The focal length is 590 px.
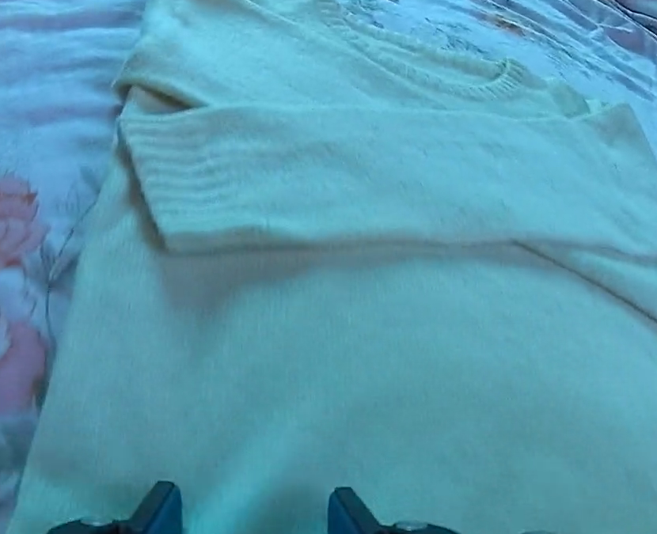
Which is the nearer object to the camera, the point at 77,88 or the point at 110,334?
the point at 110,334

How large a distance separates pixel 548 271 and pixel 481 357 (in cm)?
8.3

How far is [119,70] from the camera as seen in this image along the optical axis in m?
0.29

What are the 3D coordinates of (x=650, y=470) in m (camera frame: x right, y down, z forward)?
(0.142, 0.081, 0.217)

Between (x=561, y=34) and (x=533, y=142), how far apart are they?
351mm

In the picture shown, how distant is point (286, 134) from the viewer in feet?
0.89

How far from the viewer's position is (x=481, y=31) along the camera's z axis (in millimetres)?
519

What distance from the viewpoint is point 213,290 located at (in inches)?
7.96

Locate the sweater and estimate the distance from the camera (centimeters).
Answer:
(375, 380), 19.9 centimeters

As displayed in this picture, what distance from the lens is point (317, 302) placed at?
215 millimetres

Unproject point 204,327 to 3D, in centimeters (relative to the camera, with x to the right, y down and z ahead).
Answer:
(-4.1, 2.0, 19.0)

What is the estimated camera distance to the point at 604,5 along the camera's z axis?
0.79m

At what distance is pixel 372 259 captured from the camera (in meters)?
0.24

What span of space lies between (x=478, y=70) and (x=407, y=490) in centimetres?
36.1

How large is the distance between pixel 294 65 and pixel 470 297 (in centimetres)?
17.5

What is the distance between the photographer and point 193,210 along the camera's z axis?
21.9 cm

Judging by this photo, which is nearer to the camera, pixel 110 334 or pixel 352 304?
pixel 110 334

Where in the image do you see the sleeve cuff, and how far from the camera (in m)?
[185,186], 0.227 m

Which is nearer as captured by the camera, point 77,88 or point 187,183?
point 187,183
